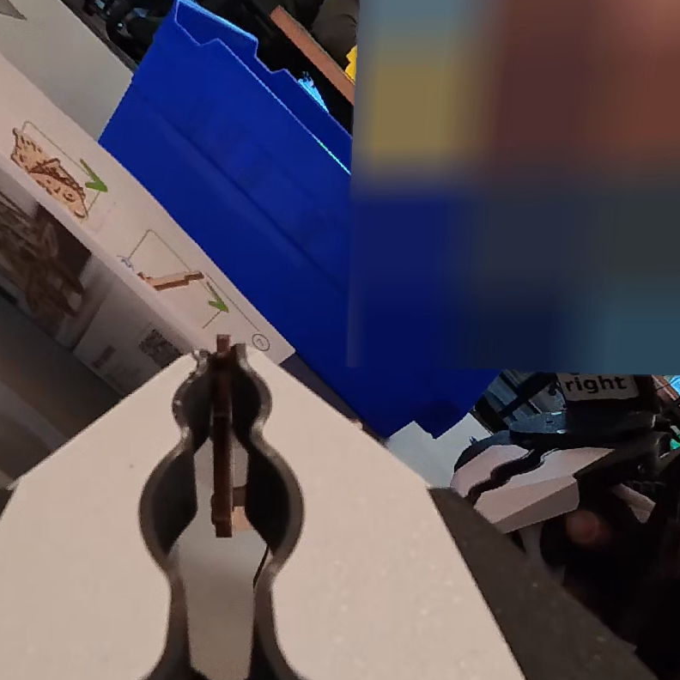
The spot at (x=371, y=653) is it farther from camera than the spot at (x=8, y=451)? True or false?
Answer:
false
Give the depth of the spot at (x=239, y=409) relative to the camera.
Answer:
12.5 centimetres
How far is the thin wooden model assembly at (x=221, y=452) from me, looking through this camera?
Answer:
13.5 centimetres
Compute the depth of the spot at (x=73, y=228) in camera coordinates.
Answer:
18.2 centimetres
From the camera's point of view, which is nearer: the spot at (x=487, y=528) or the spot at (x=676, y=576)?
Answer:
the spot at (x=487, y=528)
Estimate how far from the lens the spot at (x=40, y=527) is.
Answer:
8.2 centimetres
